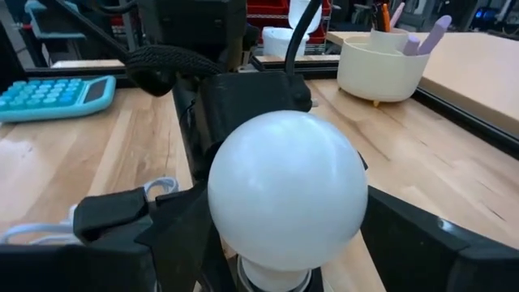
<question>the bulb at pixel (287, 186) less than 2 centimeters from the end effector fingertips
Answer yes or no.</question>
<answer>No.</answer>
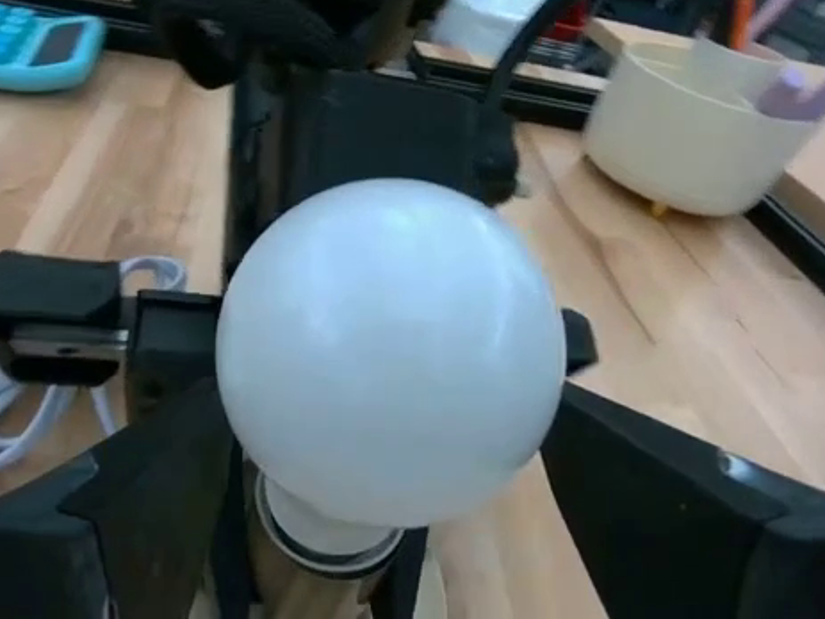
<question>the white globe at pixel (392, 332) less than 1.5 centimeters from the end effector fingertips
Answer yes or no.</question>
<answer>No.</answer>
